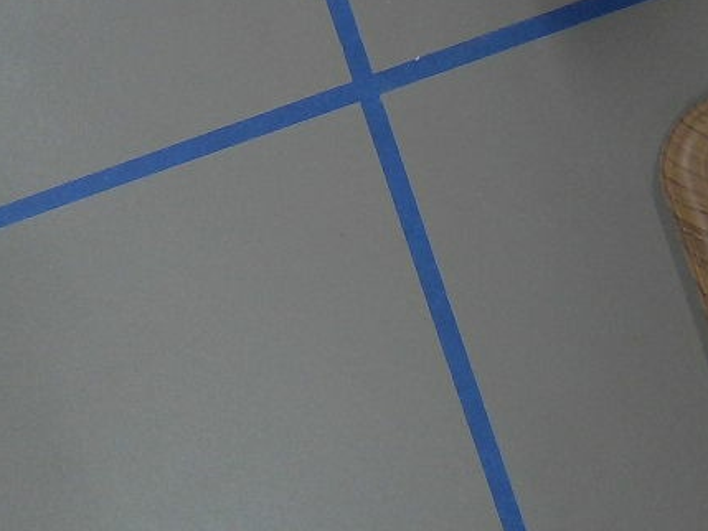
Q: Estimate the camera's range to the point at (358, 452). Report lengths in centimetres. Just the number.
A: 36.5
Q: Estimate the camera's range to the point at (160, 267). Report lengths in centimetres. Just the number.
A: 36.6
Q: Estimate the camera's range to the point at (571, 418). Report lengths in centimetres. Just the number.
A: 35.5
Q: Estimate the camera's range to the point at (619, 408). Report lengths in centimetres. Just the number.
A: 35.2
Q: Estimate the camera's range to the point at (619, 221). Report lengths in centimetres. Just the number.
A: 34.4
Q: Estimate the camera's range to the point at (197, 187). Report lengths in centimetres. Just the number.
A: 36.1
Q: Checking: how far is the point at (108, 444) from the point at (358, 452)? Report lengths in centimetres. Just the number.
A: 12.2
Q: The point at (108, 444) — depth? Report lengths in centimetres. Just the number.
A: 37.6
